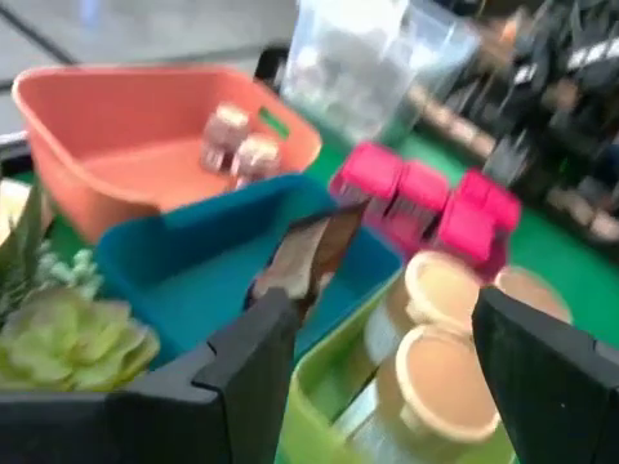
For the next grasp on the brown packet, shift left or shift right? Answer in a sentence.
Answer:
That's left.
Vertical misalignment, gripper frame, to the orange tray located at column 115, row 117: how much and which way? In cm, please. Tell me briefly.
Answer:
A correction of 2.9cm up.
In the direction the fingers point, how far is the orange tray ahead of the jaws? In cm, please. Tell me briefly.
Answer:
29.2cm.
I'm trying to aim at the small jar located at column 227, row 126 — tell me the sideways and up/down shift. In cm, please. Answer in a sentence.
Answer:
Adjust 12.4cm to the left and 1.8cm up.
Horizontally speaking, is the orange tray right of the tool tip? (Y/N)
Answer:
N
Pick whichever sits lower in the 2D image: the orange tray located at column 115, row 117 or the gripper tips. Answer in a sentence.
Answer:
In the 2D image, the gripper tips appear lower than the orange tray located at column 115, row 117.
